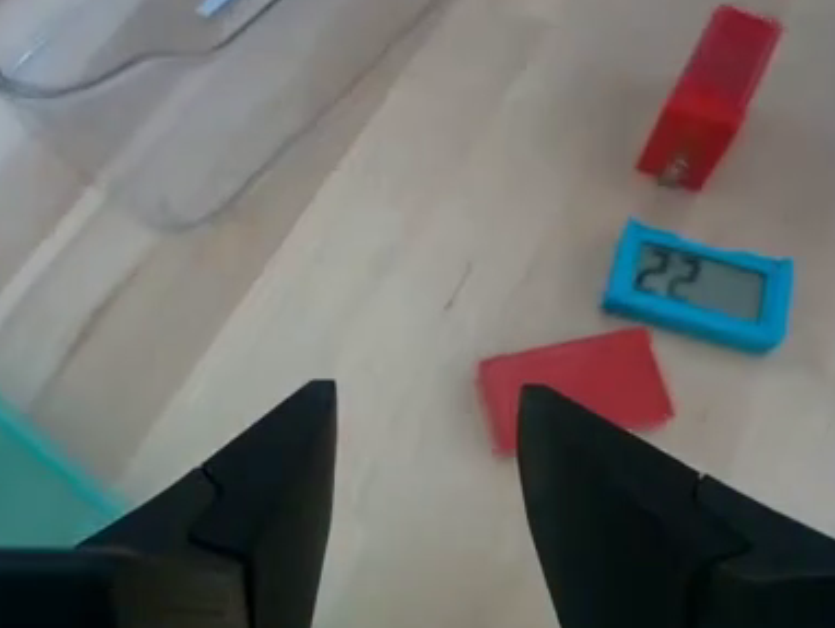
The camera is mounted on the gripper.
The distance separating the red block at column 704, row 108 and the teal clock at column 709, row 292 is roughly 68 mm.
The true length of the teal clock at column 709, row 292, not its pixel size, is 62 mm.
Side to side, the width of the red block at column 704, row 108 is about 26 mm.
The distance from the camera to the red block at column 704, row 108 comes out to 259 mm.
